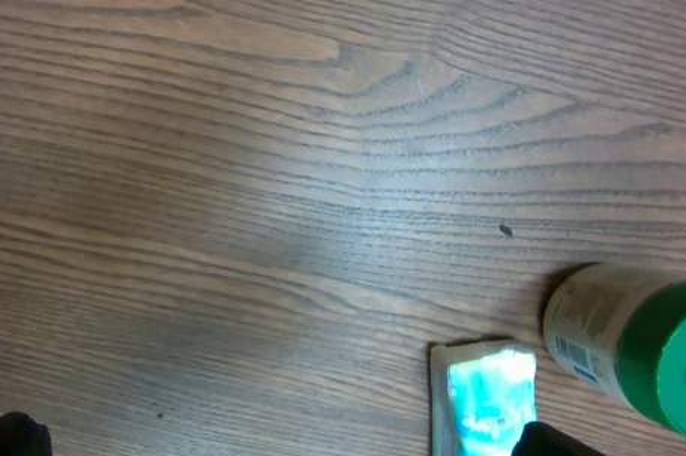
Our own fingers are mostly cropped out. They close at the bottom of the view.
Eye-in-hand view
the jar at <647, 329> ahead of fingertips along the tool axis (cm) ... 9.9
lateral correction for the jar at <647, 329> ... right
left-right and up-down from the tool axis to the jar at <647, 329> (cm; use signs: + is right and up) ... (15.4, -3.8)
